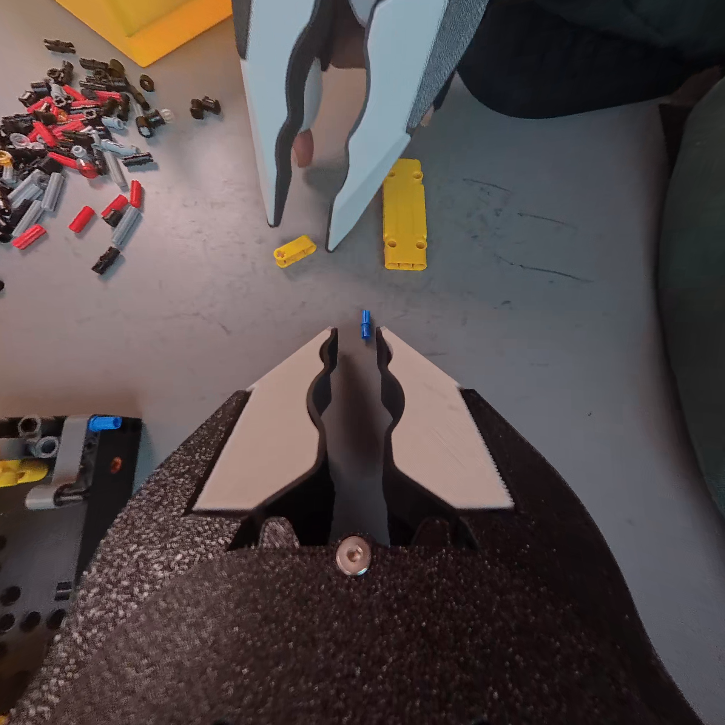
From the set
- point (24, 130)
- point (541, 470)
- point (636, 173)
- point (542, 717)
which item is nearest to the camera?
point (542, 717)

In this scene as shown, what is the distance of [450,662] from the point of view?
4.1 centimetres

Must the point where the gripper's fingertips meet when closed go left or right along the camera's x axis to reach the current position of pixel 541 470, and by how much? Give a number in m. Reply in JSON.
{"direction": "right", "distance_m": 0.042}

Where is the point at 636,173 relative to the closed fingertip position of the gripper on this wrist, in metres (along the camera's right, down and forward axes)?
(0.184, -0.112, 0.052)

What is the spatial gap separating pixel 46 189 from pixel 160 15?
0.12 metres

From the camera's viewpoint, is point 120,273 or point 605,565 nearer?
point 605,565

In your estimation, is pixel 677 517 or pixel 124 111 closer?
pixel 677 517

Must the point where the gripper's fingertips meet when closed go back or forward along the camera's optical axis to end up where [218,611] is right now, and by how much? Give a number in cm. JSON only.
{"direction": "back", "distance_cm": 10.7}

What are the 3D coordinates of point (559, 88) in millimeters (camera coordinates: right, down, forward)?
(129, -180, 200)

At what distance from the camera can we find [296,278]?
16.9 centimetres

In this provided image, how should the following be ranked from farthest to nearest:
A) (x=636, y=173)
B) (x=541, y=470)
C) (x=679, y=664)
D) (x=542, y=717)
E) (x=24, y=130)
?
(x=636, y=173) → (x=24, y=130) → (x=679, y=664) → (x=541, y=470) → (x=542, y=717)

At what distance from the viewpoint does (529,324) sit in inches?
6.74

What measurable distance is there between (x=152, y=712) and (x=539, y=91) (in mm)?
309

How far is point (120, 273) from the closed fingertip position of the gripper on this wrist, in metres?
0.13

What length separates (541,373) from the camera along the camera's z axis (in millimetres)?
164

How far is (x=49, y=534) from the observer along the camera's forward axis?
4.28 inches

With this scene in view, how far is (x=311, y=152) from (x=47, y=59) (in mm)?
186

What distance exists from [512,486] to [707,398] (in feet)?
0.49

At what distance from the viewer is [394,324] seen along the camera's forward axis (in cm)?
16.6

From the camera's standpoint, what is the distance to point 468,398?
0.304 feet

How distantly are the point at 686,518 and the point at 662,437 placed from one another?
38 millimetres

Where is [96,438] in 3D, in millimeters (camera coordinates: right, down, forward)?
(-101, 29, 116)

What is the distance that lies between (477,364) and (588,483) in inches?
3.09

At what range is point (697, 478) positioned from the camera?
6.07 inches

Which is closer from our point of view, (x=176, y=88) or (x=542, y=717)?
(x=542, y=717)

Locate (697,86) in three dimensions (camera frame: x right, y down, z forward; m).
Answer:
(0.250, -0.206, 0.227)

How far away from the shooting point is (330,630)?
0.143ft
